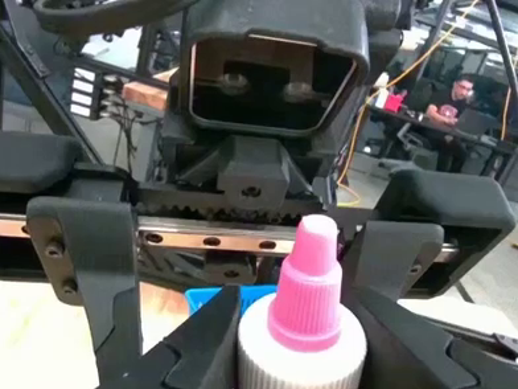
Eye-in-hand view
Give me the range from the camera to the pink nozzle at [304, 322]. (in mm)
Roughly 80 millimeters from the viewpoint.
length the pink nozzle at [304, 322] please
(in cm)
It's about 2.5 centimeters long.
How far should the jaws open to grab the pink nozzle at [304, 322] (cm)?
Maybe 1.1 centimeters.
